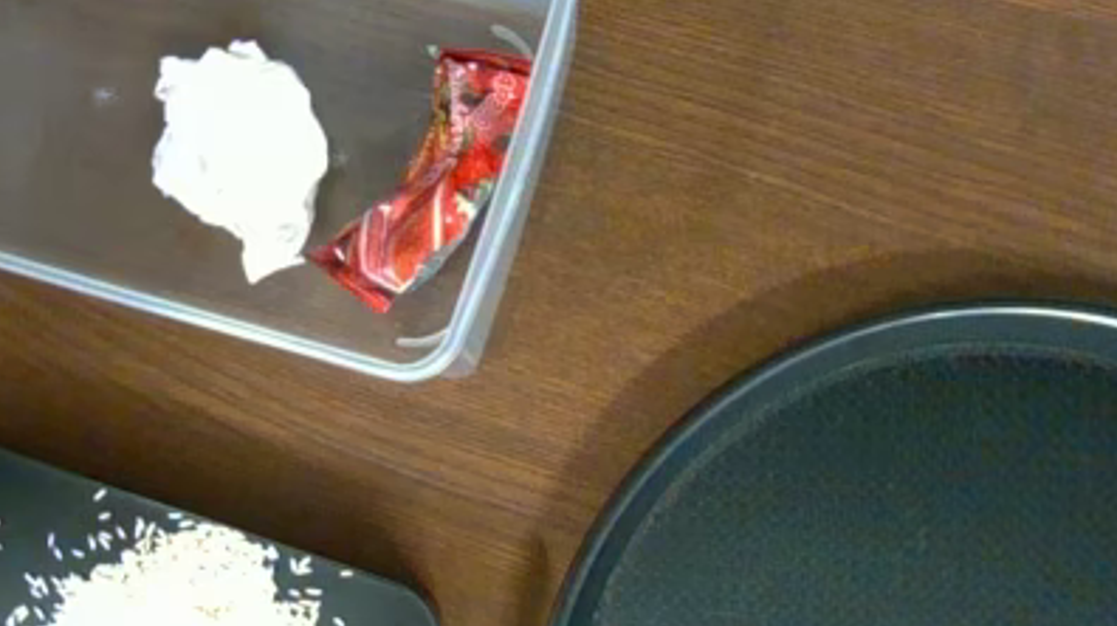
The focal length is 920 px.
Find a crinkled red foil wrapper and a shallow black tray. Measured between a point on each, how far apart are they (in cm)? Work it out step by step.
Crinkled red foil wrapper: at (396, 243), depth ≈ 36.8 cm
Shallow black tray: at (997, 506), depth ≈ 36.3 cm
Gap in the image plane ≈ 26.2 cm
Depth gap = 36.8 - 36.3 = 0.5 cm
Distance = √(gap in the image plane² + depth gap²) = √(26.2² + 0.5²) = 26.2 cm
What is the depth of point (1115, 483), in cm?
35.9
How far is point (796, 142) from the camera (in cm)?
38.5
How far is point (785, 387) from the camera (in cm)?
37.0
